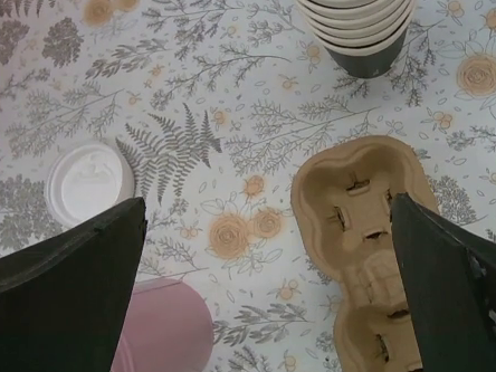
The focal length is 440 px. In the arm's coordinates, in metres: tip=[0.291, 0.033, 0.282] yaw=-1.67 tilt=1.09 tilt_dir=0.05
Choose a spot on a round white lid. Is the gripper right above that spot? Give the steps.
Round white lid: at (91, 178)
Going straight down, the gripper lands at: (347, 226)
Gap right in the image ≈ -0.274 m
Gap up in the image ≈ 0.053 m
Image right, in the arm's axes = (cos(yaw), sin(yaw)) = (cos(-1.67), sin(-1.67)) = (-0.099, -0.995)
Image up, in the arm's axes = (-sin(yaw), cos(yaw)) = (0.995, -0.099)
Move = gap right × image right + gap up × image up = -0.274 × (-0.099, -0.995) + 0.053 × (0.995, -0.099) = (0.080, 0.267) m
Goal = tip + move = (0.291, 0.033) + (0.080, 0.267) = (0.371, 0.300) m
Length of the move = √(0.080² + 0.267²) = 0.279 m
Lined up (within 0.02 m)? 0.279 ≥ 0.02, so no
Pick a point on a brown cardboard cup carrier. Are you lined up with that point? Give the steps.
Brown cardboard cup carrier: at (344, 189)
Going straight down, the gripper lands at: (347, 226)
Gap right in the image ≈ -0.002 m
Gap up in the image ≈ 0.032 m
Image right, in the arm's axes = (cos(yaw), sin(yaw)) = (cos(-1.67), sin(-1.67)) = (-0.099, -0.995)
Image up, in the arm's axes = (-sin(yaw), cos(yaw)) = (0.995, -0.099)
Move = gap right × image right + gap up × image up = -0.002 × (-0.099, -0.995) + 0.032 × (0.995, -0.099) = (0.032, -0.001) m
Goal = tip + move = (0.291, 0.033) + (0.032, -0.001) = (0.323, 0.032) m
Length of the move = √(0.032² + (-0.001)²) = 0.032 m
Lined up (within 0.02 m)? 0.032 ≥ 0.02, so no
